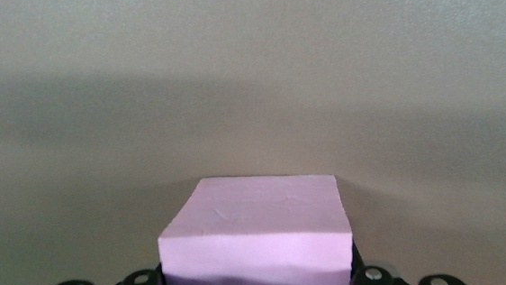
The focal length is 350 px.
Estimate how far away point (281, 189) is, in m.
0.148
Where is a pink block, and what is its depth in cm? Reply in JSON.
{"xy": [257, 248], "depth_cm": 10.8}
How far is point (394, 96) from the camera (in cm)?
16.0
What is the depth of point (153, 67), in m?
0.161
